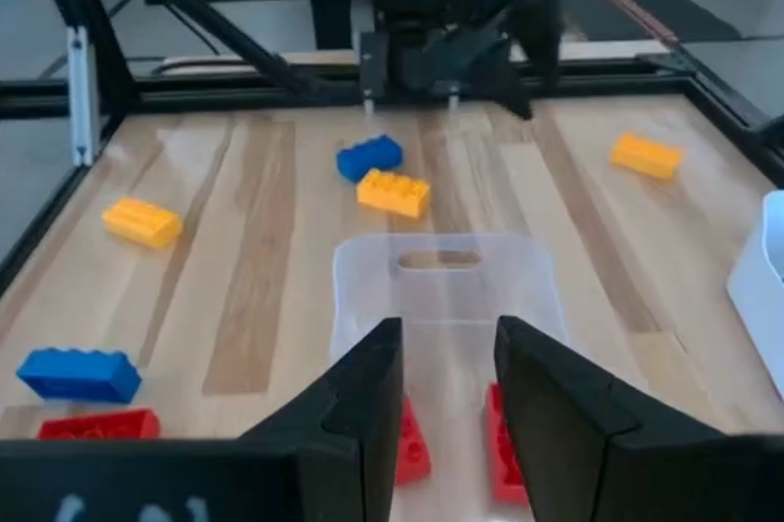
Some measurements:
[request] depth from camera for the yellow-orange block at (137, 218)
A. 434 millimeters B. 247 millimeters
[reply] A
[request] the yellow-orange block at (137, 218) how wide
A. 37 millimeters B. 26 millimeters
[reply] A
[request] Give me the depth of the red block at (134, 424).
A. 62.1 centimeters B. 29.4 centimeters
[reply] B
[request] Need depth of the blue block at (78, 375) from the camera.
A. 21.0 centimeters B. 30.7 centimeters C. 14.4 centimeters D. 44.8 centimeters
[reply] B
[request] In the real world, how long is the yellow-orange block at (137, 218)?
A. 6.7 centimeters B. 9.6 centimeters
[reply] A
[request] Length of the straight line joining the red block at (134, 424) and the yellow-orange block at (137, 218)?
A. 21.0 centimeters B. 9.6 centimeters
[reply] A
